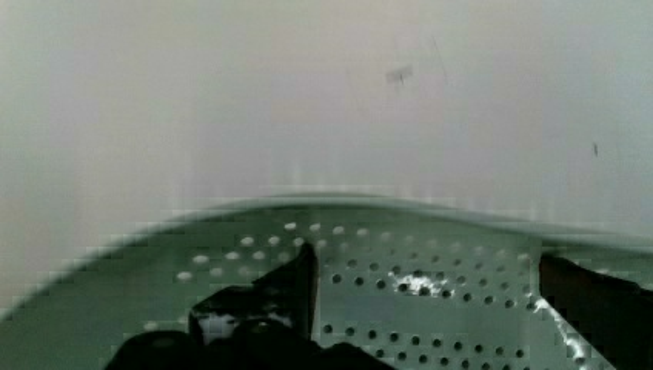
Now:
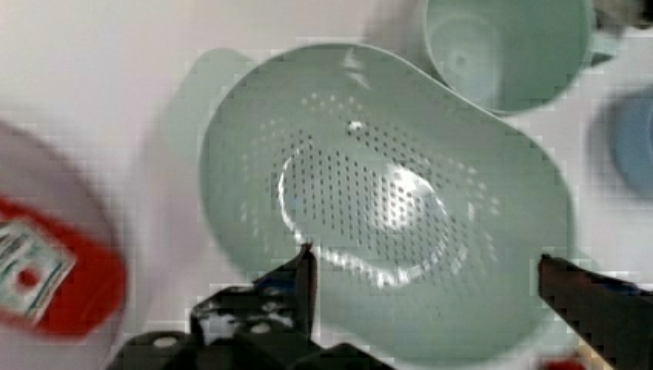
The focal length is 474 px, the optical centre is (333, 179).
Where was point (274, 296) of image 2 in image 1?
on the gripper
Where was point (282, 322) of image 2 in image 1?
on the gripper
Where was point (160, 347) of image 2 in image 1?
on the gripper
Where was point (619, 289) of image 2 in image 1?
on the gripper
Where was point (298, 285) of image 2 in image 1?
on the gripper
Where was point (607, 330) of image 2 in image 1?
on the gripper
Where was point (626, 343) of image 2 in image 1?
on the gripper
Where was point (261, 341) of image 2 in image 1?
on the gripper
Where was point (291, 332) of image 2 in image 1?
on the gripper
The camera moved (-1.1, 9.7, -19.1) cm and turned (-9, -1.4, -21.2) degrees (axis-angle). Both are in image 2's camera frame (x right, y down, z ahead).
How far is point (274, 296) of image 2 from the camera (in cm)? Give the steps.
Same point in image 1: it moves with the camera, so can't triangulate
Depth ≈ 12.0 cm
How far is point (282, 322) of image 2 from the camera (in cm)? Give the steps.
Same point in image 1: it moves with the camera, so can't triangulate
Depth ≈ 10.6 cm
